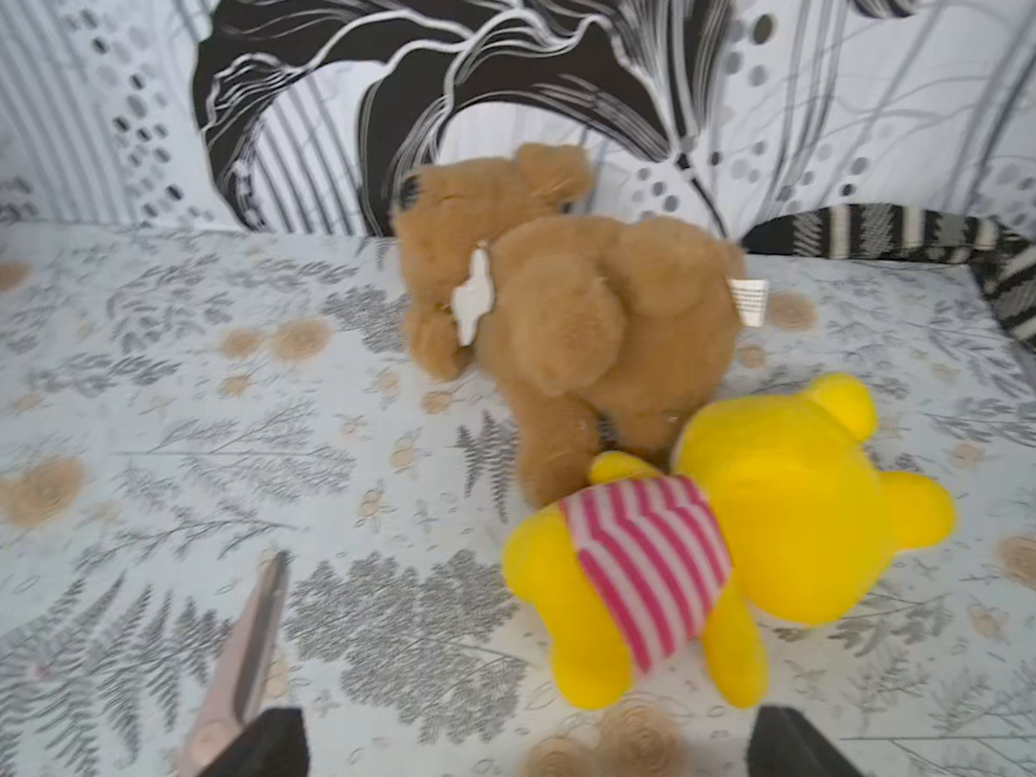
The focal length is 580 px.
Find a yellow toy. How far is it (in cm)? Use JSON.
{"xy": [642, 564], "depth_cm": 23.3}
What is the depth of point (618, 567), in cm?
23.0
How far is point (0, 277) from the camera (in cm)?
45.2
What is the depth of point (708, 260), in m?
0.286
